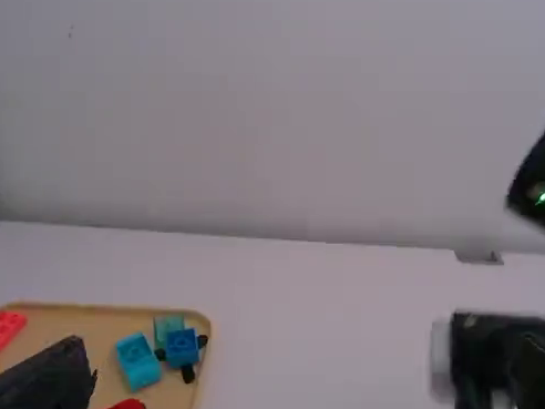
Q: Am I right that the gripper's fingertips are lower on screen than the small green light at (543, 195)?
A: yes
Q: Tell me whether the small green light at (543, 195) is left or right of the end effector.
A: right
